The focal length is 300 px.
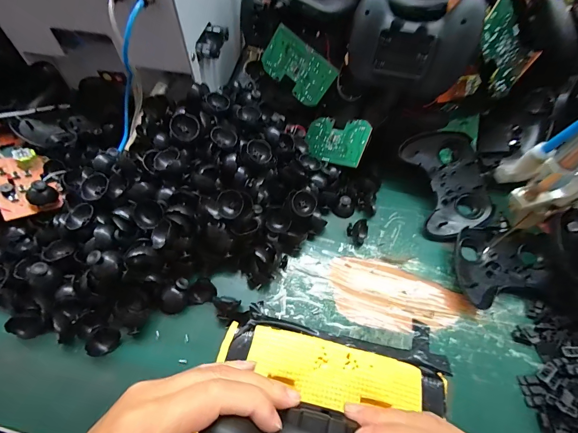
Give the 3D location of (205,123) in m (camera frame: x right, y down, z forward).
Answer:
(-0.089, -0.099, 0.319)

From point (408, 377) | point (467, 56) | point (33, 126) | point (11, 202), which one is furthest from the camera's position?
point (33, 126)

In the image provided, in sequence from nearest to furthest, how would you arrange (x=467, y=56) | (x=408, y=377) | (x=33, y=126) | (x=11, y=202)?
(x=408, y=377) → (x=467, y=56) → (x=11, y=202) → (x=33, y=126)

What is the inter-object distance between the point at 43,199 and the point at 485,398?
0.468 metres

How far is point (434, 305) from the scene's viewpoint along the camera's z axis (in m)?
0.305

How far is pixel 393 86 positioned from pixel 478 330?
26.1 centimetres

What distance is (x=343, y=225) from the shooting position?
352 millimetres

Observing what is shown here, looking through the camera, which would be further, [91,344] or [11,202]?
[11,202]

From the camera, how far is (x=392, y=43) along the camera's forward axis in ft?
1.001

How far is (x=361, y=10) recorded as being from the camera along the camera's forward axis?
30.8cm

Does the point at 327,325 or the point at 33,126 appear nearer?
the point at 327,325

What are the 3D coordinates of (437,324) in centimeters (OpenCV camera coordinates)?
(14.5, 10.6, 29.5)

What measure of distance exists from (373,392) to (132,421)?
0.187m

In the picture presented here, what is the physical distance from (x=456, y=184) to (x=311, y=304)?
0.754 ft

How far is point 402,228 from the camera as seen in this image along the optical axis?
13.82 inches

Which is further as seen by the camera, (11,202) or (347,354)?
(11,202)

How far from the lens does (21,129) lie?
37.0 cm

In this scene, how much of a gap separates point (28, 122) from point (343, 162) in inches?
15.59

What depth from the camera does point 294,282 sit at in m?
0.311

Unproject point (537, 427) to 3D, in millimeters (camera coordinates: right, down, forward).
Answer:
(208, 176, 251)

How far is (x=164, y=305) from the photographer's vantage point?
28.8cm

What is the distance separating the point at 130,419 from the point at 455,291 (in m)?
0.302

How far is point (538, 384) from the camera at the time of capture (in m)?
0.265
